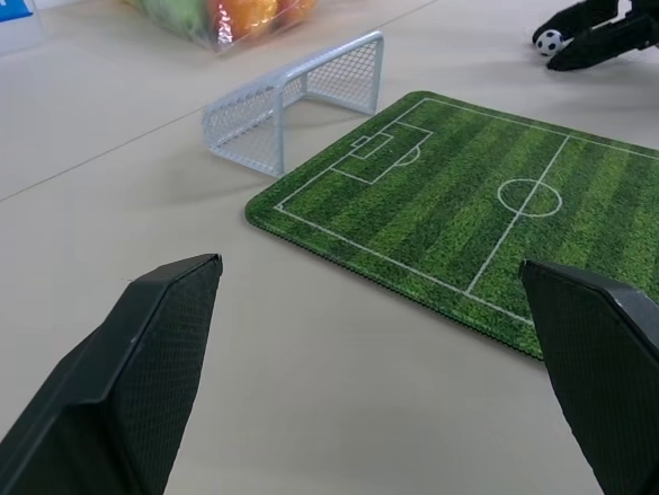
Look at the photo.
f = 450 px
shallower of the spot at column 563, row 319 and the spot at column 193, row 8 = spot at column 563, row 319
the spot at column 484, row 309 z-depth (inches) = 7
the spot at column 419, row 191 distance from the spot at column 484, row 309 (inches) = 4
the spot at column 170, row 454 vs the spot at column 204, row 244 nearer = spot at column 170, row 454
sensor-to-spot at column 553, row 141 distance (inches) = 11
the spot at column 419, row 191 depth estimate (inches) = 10
